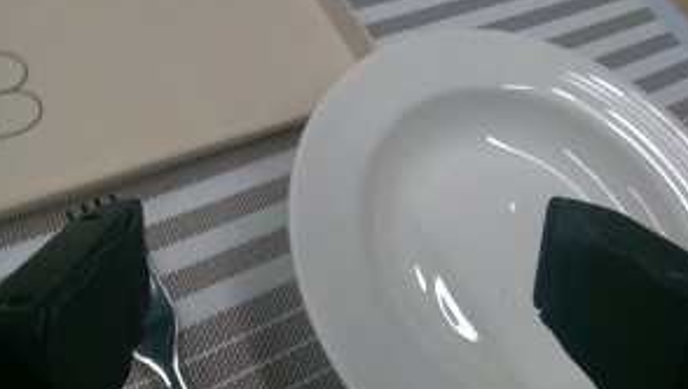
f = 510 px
Locate the fork and estimate the distance from the camera (inches).
Answer:
<176, 380>, 7.0 in
